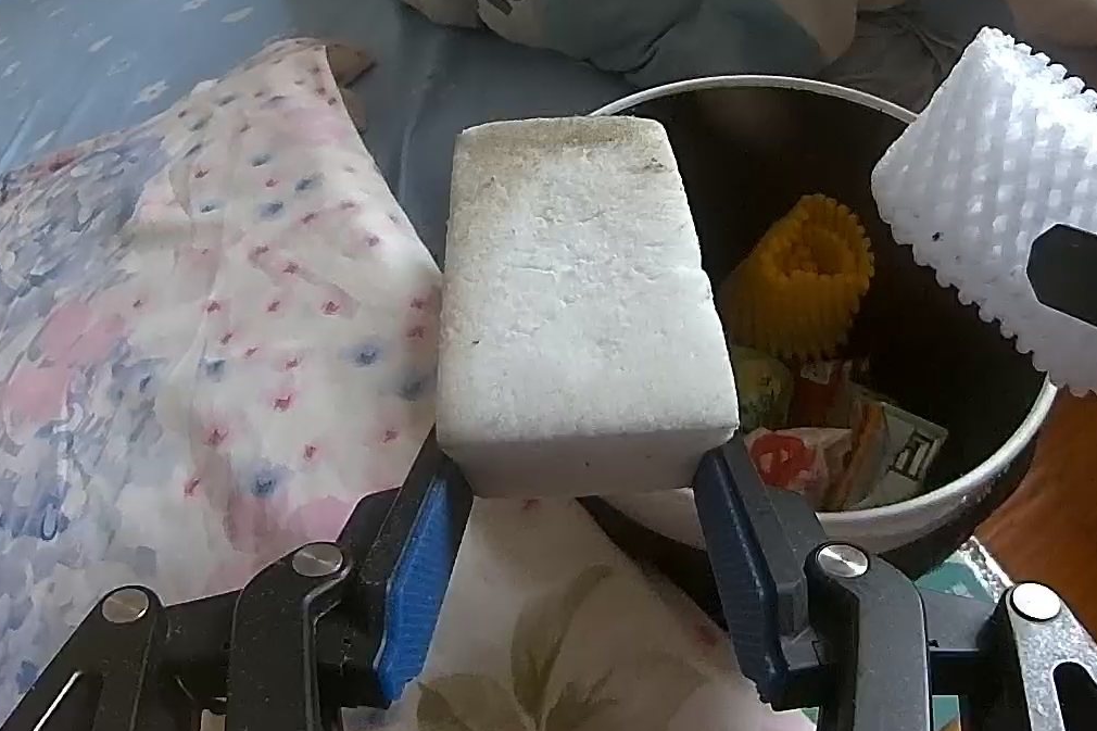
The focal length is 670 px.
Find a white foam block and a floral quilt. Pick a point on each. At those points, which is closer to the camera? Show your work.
White foam block: at (582, 339), depth ~ 11.0 cm
Floral quilt: at (160, 354), depth ~ 22.5 cm
Compare the depths: 11.0 < 22.5
Closer: white foam block
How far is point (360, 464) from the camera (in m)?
0.189
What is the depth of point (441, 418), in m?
0.103
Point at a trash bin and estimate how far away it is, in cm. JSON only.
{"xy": [757, 142], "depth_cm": 29.2}
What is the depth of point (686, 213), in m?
0.129
